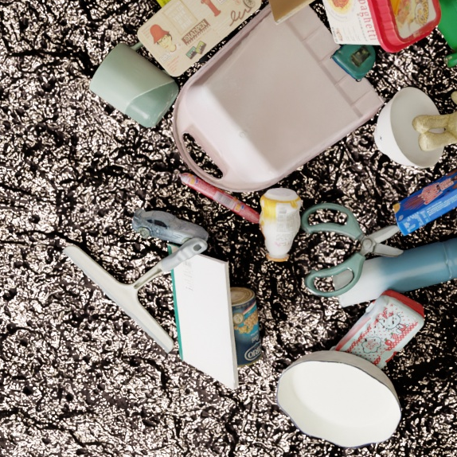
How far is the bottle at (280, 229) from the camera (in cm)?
112.4
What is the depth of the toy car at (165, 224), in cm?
114.3
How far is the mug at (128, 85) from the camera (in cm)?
106.6
